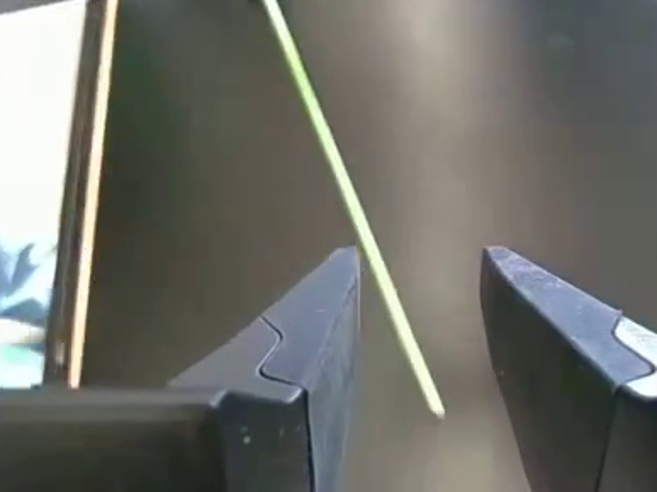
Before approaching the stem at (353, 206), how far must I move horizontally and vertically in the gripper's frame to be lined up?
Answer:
2.6 cm to the left; 6.7 cm down.
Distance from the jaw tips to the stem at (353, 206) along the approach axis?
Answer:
19.1 cm.
